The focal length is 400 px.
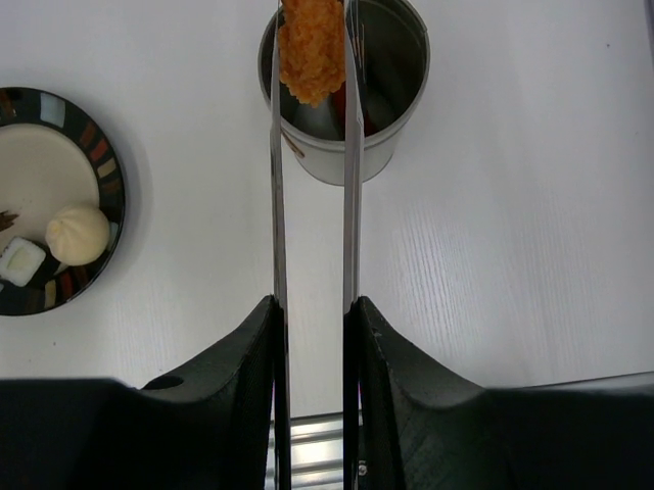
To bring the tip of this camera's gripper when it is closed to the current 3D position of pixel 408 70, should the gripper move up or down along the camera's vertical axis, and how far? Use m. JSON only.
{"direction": "up", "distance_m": 0.144}

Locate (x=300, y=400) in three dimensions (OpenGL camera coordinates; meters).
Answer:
(-0.026, -0.152, -0.398)

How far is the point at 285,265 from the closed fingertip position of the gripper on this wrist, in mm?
252

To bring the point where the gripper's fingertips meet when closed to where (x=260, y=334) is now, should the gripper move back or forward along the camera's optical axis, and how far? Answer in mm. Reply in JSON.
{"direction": "back", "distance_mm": 45}

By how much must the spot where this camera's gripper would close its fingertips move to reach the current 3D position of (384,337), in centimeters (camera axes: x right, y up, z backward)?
(1.9, -0.3, 4.6)

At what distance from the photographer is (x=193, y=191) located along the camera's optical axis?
40.2 cm

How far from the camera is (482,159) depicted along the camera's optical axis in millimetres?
389

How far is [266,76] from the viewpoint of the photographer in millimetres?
258

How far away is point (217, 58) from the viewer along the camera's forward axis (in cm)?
40.1

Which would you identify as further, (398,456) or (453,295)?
(453,295)

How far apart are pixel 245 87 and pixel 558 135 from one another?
0.312 meters

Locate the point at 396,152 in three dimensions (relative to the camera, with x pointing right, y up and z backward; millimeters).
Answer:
(69, 94, -393)

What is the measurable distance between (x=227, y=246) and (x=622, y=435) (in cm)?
39.0

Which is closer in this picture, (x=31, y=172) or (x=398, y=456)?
(x=398, y=456)

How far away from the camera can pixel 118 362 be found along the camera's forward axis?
406 mm

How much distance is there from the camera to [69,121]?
15.29 inches

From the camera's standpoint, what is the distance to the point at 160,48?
15.91 inches

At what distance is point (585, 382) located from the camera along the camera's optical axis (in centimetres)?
38.4

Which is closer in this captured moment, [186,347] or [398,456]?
[398,456]

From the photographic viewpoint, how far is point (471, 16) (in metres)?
0.391

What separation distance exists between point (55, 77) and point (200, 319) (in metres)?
0.292

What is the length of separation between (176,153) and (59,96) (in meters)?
0.138

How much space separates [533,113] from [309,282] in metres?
0.275

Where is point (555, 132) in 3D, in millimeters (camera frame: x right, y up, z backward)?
(223, 113, -386)
